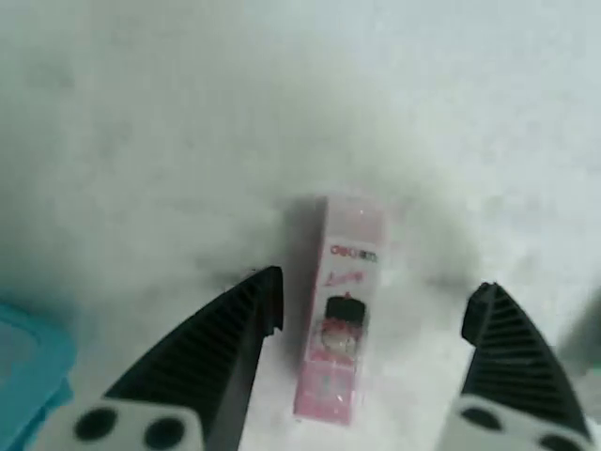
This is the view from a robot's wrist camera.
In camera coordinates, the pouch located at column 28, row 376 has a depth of 116 millimetres.
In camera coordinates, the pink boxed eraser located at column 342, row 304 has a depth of 121 millimetres.
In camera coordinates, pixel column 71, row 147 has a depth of 120 millimetres.
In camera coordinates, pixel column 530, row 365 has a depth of 90 millimetres.
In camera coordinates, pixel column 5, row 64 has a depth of 115 millimetres.
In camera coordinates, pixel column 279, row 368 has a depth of 136 millimetres.
